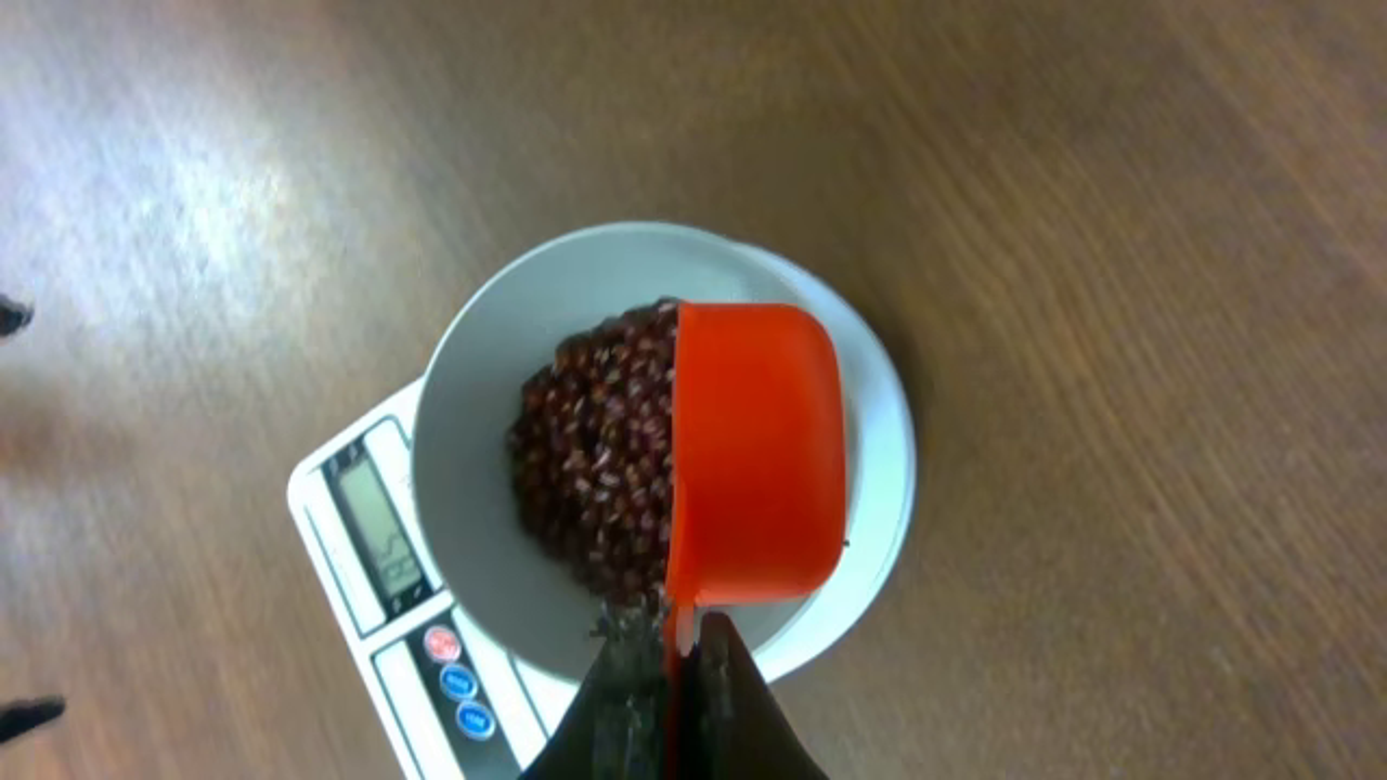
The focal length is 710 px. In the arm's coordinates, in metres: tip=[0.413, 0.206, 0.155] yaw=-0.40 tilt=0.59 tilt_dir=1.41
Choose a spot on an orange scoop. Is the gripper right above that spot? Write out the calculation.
Orange scoop: pixel (748, 544)
Where the gripper would land: (760, 548)
Gap right in the picture ≈ 0.008 m
Gap up in the picture ≈ 0.013 m
Picture right, in the arm's axes = (cos(yaw), sin(yaw)) = (cos(-0.40), sin(-0.40)) = (0.921, -0.389)
Picture up, in the arm's axes = (-sin(yaw), cos(yaw)) = (0.389, 0.921)
Move = gap right · picture right + gap up · picture up = 0.008 · (0.921, -0.389) + 0.013 · (0.389, 0.921) = (0.012, 0.009) m
Goal = tip + move = (0.413, 0.206) + (0.012, 0.009) = (0.425, 0.215) m
Distance to move = √(0.012² + 0.009²) = 0.015 m
Lined up (within 0.02 m)? 0.015 < 0.02, so yes
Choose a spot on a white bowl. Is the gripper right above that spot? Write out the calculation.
White bowl: pixel (603, 269)
Where the gripper would land: (760, 548)
Gap right in the picture ≈ -0.040 m
Gap up in the picture ≈ 0.084 m
Picture right, in the arm's axes = (cos(yaw), sin(yaw)) = (cos(-0.40), sin(-0.40)) = (0.921, -0.389)
Picture up, in the arm's axes = (-sin(yaw), cos(yaw)) = (0.389, 0.921)
Move = gap right · picture right + gap up · picture up = -0.040 · (0.921, -0.389) + 0.084 · (0.389, 0.921) = (-0.004, 0.093) m
Goal = tip + move = (0.413, 0.206) + (-0.004, 0.093) = (0.409, 0.299) m
Distance to move = √((-0.004)² + 0.093²) = 0.093 m
Lined up (within 0.02 m)? 0.093 ≥ 0.02, so no
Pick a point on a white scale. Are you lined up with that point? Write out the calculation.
White scale: pixel (469, 705)
Where the gripper would land: (760, 548)
Gap right in the picture ≈ -0.103 m
Gap up in the picture ≈ -0.055 m
Picture right, in the arm's axes = (cos(yaw), sin(yaw)) = (cos(-0.40), sin(-0.40)) = (0.921, -0.389)
Picture up, in the arm's axes = (-sin(yaw), cos(yaw)) = (0.389, 0.921)
Move = gap right · picture right + gap up · picture up = -0.103 · (0.921, -0.389) + (-0.055) · (0.389, 0.921) = (-0.116, -0.011) m
Goal = tip + move = (0.413, 0.206) + (-0.116, -0.011) = (0.297, 0.195) m
Distance to move = √((-0.116)² + (-0.011)²) = 0.117 m
Lined up (within 0.02 m)? 0.117 ≥ 0.02, so no
